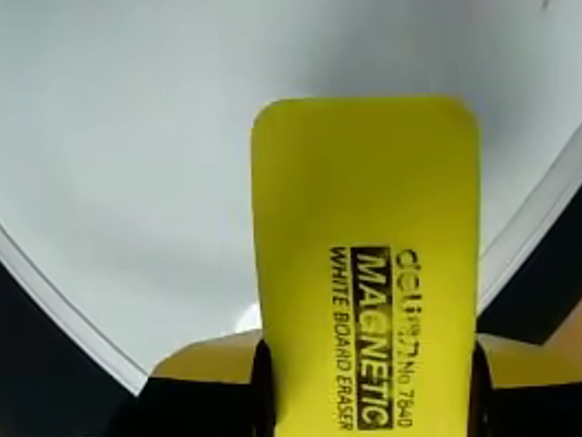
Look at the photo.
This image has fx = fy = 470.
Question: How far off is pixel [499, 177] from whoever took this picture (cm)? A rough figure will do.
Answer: 19 centimetres

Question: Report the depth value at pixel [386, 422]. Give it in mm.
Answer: 92 millimetres

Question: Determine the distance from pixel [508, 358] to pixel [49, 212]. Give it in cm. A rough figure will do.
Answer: 22 centimetres

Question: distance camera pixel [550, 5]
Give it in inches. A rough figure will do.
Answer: 7 inches

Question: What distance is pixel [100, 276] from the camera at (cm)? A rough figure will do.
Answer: 22 centimetres

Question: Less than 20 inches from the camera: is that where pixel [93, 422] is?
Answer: yep

